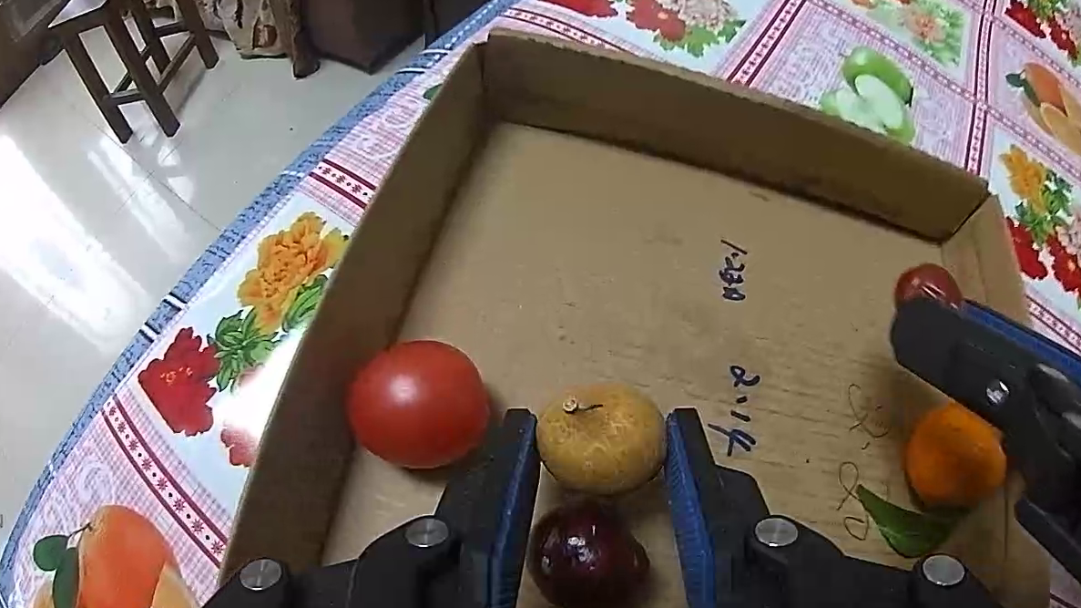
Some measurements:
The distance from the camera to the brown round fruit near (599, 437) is 107 millimetres.
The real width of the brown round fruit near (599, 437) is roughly 26 millimetres.
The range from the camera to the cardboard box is 189 millimetres.
